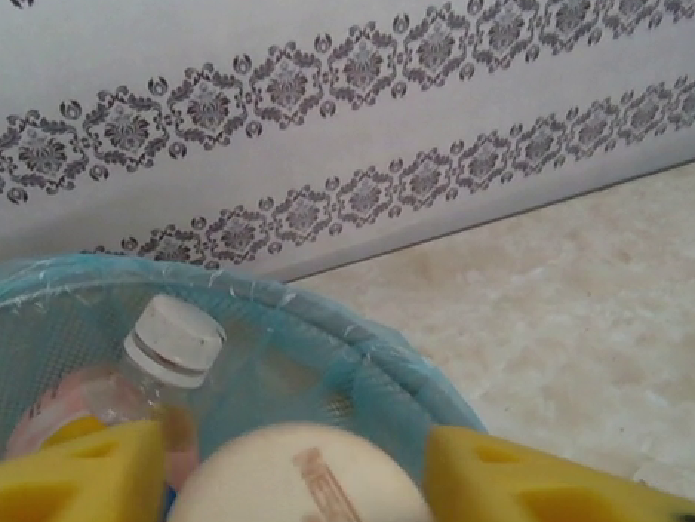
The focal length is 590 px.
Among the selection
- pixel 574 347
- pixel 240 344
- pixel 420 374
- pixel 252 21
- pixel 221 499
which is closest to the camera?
pixel 221 499

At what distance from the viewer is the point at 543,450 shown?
0.454 metres

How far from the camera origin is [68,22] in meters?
0.328

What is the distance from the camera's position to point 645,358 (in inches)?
19.82

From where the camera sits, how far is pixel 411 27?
0.425m

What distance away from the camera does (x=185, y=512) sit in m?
0.078

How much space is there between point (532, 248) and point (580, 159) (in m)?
0.111

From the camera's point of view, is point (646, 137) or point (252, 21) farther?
point (646, 137)

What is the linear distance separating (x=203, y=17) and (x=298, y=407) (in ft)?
0.853

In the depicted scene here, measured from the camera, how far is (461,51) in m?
0.458

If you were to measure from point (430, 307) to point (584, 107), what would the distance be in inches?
9.30

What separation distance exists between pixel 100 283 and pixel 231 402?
7.0cm

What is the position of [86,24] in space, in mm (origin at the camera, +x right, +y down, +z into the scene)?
(-158, -143, 333)

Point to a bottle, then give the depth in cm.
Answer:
(300, 518), 7.5 cm

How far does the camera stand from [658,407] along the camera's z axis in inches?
18.70

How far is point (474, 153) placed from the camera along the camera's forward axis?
1.797 feet

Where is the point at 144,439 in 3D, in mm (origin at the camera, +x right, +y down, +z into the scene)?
(-29, 26, 83)

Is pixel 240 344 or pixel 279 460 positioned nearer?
pixel 279 460
